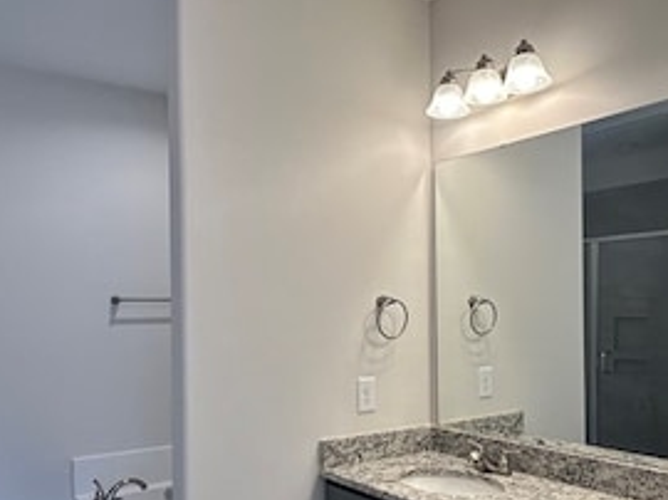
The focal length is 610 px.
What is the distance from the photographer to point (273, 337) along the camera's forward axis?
6.77 feet

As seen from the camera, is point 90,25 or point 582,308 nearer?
point 582,308

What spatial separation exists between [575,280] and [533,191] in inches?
14.6

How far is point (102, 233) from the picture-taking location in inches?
129

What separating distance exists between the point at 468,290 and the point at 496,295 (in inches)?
4.1

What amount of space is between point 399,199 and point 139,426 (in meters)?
1.97

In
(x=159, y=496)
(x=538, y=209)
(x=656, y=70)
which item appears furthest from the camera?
(x=159, y=496)

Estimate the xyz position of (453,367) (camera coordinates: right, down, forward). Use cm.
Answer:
(47, 48, 243)

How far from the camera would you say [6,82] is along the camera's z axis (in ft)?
10.2

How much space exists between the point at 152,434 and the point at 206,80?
215 centimetres

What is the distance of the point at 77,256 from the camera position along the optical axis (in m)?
3.20

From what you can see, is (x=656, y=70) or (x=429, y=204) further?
(x=429, y=204)

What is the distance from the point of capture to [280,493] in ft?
6.63

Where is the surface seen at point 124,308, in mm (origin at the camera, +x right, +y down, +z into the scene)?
(-1168, 341, 3318)

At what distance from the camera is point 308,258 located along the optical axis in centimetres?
218

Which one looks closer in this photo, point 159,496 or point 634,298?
point 634,298

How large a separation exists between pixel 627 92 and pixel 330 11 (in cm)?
105

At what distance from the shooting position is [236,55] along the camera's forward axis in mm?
2085

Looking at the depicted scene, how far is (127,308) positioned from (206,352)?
1.60m

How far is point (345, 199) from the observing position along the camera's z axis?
2.31 meters

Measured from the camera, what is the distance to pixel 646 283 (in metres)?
2.00

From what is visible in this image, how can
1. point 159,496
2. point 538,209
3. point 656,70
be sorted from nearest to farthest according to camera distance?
point 656,70 → point 538,209 → point 159,496

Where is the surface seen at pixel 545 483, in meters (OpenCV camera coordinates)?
(0.70, 0.79, 2.02)
